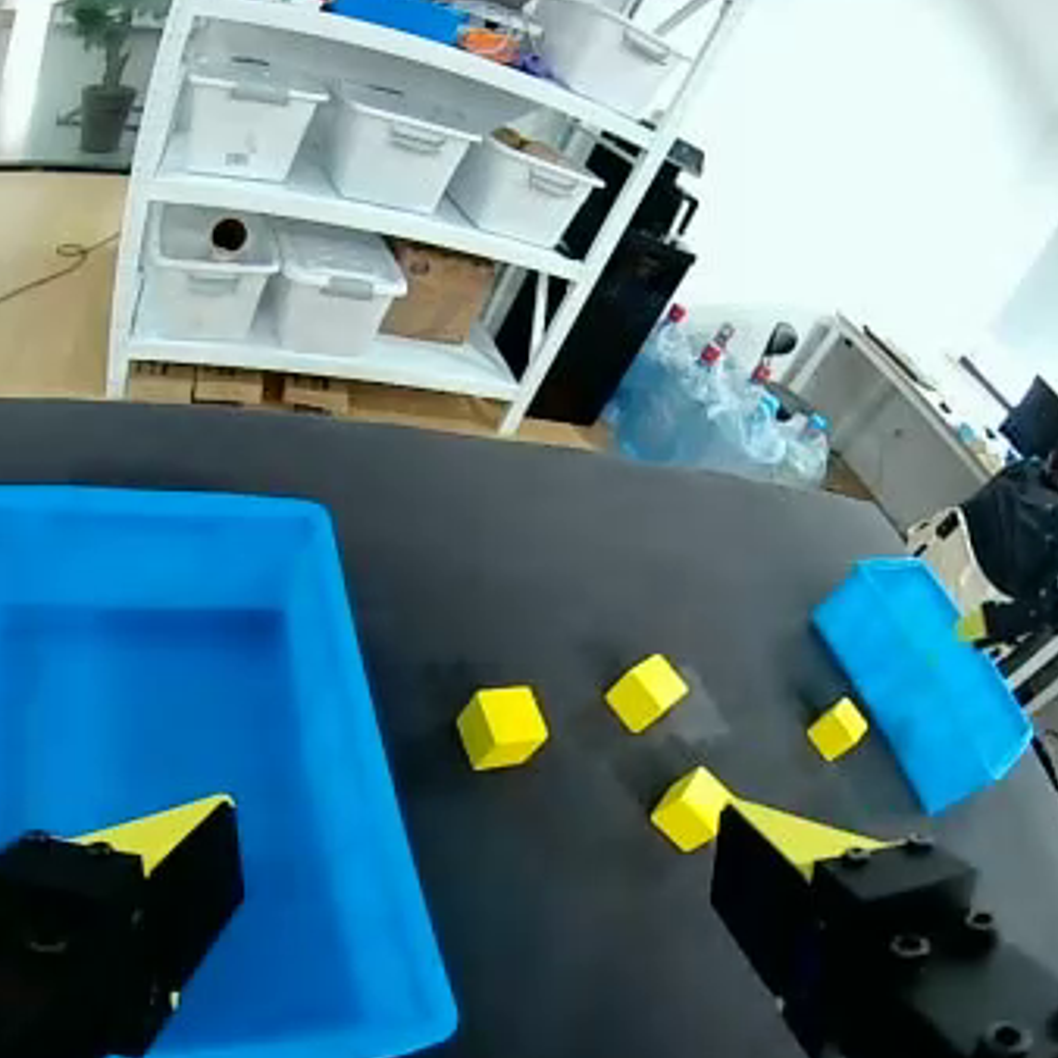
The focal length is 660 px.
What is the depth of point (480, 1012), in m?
0.23
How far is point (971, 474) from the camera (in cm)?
234.9
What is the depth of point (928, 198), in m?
2.18
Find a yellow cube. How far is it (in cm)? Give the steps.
Position in the image: (502, 727)
Edges: (462, 732), (542, 721)
Apparent size = √((542 - 462)² + (732 - 721)²) = 81 px
Actual size ≈ 4.0 cm
Depth = focal length · actual size / apparent size = 660 · 4.0 / 81 = 32.6 cm
